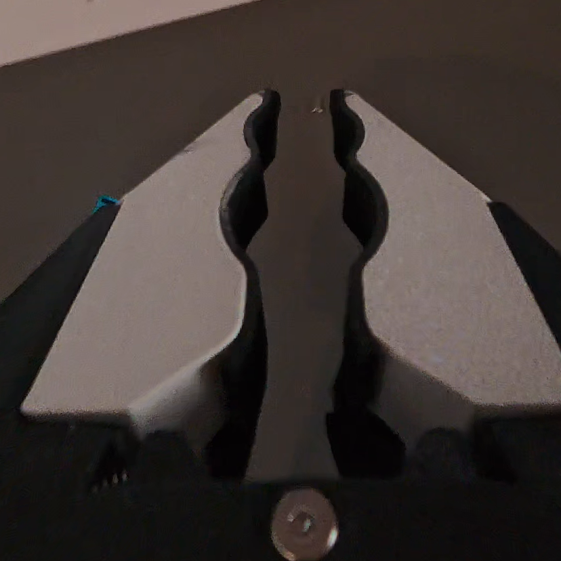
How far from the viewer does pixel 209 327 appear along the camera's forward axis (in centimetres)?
7.8

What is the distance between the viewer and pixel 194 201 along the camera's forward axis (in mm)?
96

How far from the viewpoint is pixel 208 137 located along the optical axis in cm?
11.1

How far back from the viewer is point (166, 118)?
0.591 feet

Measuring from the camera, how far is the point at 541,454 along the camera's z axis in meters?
0.064

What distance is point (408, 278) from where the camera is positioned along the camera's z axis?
0.269 feet
